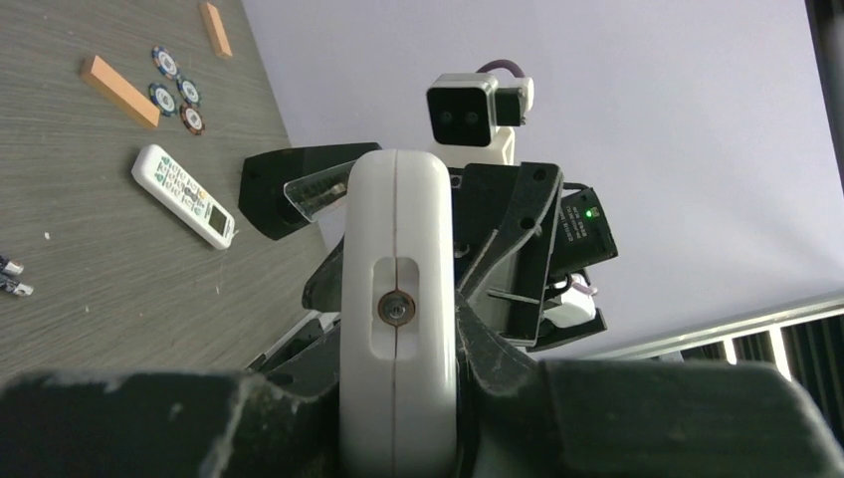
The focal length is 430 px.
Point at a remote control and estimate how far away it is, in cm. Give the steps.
Location: (159, 174)
Edge pixels: (139, 154), (230, 242)
Size in the image = √((230 − 139)² + (242 − 154)²) = 127 px
Actual size ≈ 13.3 cm
Depth = focal length × actual size / size in the image = 430 × 13.3 / 127 = 45.0 cm
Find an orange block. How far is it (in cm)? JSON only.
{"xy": [98, 74], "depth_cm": 39.5}
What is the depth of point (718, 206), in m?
0.78
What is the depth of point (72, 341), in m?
0.32
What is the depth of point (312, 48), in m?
0.81
